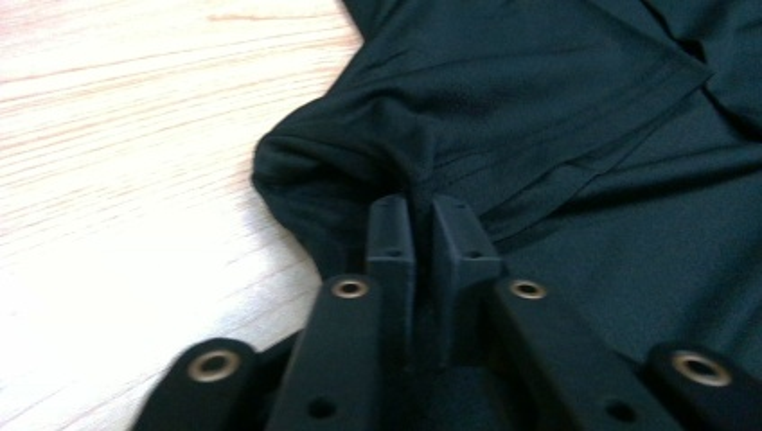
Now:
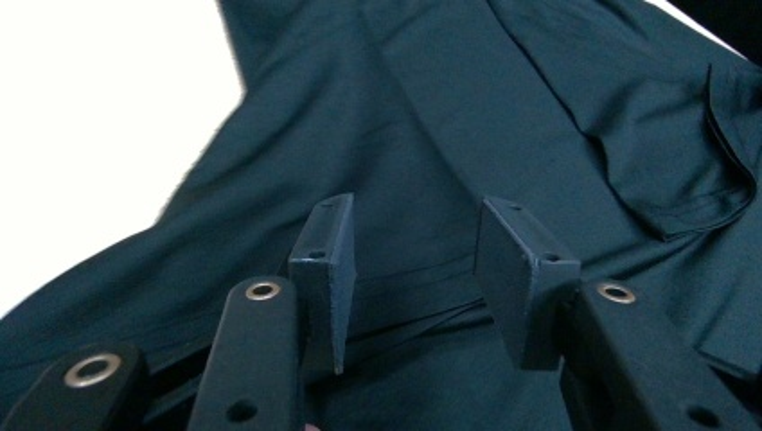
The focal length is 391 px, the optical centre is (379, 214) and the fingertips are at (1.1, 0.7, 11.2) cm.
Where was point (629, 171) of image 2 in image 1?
[730, 80]
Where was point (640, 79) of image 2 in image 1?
out of view
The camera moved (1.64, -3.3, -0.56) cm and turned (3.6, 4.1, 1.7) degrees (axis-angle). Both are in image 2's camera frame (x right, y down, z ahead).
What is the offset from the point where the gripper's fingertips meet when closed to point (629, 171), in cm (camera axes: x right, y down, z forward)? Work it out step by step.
Same point in image 1: (730, 80)
Lens distortion: small
Corrected for the turn = (730, 80) rotated by (-3.6, -4.1, -1.7) degrees = (673, 105)
Parallax in y = 105 - 171 = -66 px
Pixels from centre = 105 - 214 = -109 px
Depth = (focal length * move down - pixels from centre * move ahead) / parallax = (391 * (-3.3) - (-109) * (-0.56)) / (-66) = (-1290.3 - 61.04) / (-66) = -1351.34 / (-66) = 20.5 cm
Right of the camera ~ 13.3 cm
Down from the camera ~ -2.3 cm
From the fingertips = (right, down, depth) - fingertips = (13.3, -2.3, 20.5) - (1.1, 0.7, 11.2) = (12.2, -3.0, 9.3) cm
Between the fingers? no
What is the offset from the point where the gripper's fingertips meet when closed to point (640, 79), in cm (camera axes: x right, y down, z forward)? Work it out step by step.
Same point in image 1: out of view, so can't triangulate
Estimated depth ~ 25.2 cm
Right of the camera ~ 17.1 cm
Down from the camera ~ -8.8 cm
From the fingertips = (right, down, depth) - fingertips = (17.1, -8.8, 25.2) - (1.1, 0.7, 11.2) = (16.0, -9.5, 14.0) cm
Between the fingers? no
